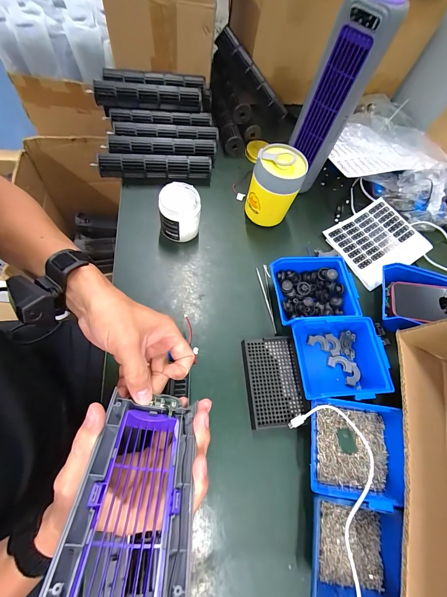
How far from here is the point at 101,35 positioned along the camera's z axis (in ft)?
3.206

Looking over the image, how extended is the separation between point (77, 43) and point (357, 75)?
3.717ft

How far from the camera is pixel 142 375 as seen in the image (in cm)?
26.6

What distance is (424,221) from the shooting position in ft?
1.982

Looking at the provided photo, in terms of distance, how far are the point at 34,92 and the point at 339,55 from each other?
1.233 meters

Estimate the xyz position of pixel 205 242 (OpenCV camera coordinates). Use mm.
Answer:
(-38, -116, 543)

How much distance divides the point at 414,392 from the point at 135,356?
0.390 metres

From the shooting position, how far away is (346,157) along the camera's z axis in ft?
1.872

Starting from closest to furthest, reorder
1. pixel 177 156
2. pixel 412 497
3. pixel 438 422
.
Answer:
pixel 412 497, pixel 438 422, pixel 177 156

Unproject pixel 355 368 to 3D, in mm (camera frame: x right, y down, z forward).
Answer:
(224, 119, 450)

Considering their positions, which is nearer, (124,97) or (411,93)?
(124,97)

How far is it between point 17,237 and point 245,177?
480 mm

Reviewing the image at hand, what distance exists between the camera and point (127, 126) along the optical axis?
599 mm

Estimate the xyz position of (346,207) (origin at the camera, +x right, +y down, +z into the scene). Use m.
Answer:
(0.292, -0.215, 0.628)

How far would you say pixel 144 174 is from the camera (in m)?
0.569

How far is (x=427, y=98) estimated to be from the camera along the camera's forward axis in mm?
739

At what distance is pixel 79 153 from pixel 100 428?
3.428 feet

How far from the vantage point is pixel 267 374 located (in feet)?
1.405

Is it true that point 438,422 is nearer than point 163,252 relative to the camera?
Yes

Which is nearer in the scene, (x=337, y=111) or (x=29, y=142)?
(x=337, y=111)

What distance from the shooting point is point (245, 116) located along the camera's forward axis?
0.654 m

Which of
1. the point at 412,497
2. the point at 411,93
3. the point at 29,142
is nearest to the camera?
the point at 412,497

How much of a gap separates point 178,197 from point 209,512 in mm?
481
